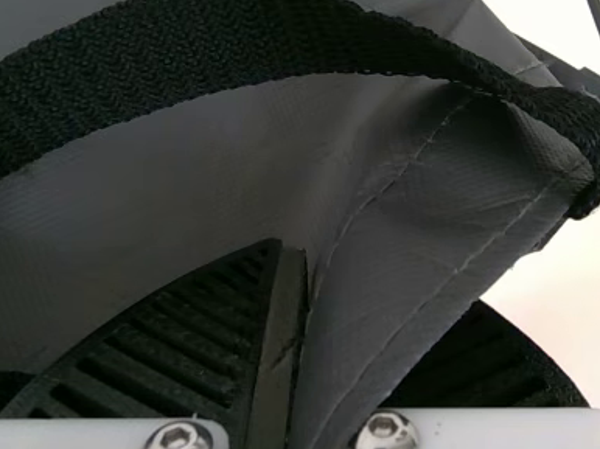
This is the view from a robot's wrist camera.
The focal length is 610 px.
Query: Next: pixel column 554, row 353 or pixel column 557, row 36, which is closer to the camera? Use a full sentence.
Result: Comparing pixel column 554, row 353 and pixel column 557, row 36, the smaller distance from the camera belongs to pixel column 554, row 353.
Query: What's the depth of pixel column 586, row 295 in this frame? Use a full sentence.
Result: Pixel column 586, row 295 appears at a camera distance of 0.448 m.
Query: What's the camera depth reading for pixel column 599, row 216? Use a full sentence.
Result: The estimated depth of pixel column 599, row 216 from the camera is 0.474 m.
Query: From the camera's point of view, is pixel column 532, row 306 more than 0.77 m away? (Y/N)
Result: N
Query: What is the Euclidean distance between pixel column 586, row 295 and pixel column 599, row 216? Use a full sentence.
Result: The direct distance between pixel column 586, row 295 and pixel column 599, row 216 works out to 0.070 m.
